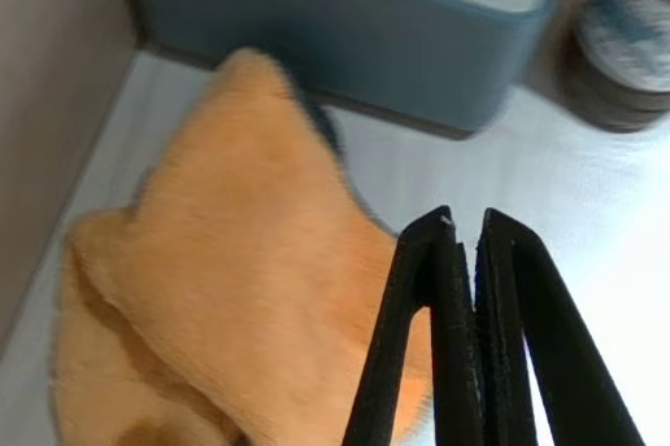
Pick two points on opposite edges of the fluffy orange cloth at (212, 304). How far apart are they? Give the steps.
Physical span: about 13.8 cm
Edge pixels: (55, 410), (358, 208)
Span in the image = sqrt((358 - 55)^2 + (410 - 208)^2) = 364 px
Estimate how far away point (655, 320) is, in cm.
37.2
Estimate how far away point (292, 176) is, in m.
0.310
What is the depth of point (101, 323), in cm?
32.2
